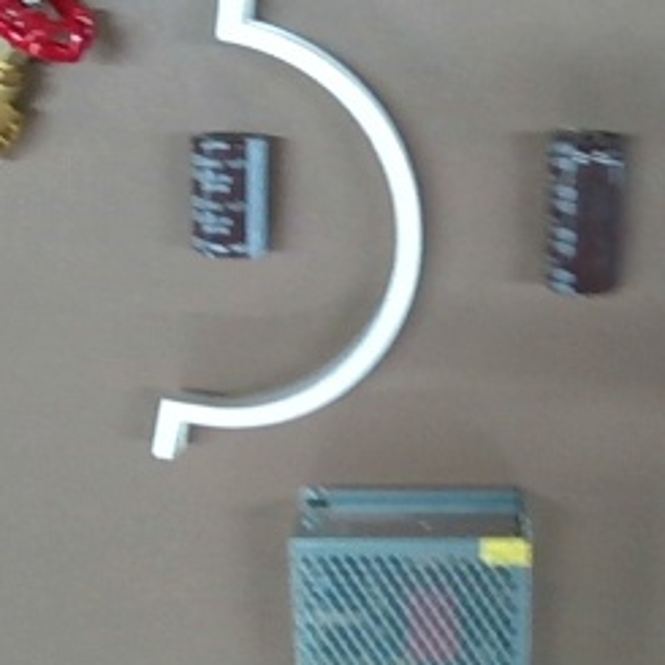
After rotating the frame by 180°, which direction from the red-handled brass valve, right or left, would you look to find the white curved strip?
left

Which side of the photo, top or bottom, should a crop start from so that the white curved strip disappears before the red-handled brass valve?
bottom

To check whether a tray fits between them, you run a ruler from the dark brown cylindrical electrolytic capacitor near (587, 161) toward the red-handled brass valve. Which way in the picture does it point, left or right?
left

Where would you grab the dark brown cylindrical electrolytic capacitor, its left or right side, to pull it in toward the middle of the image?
left

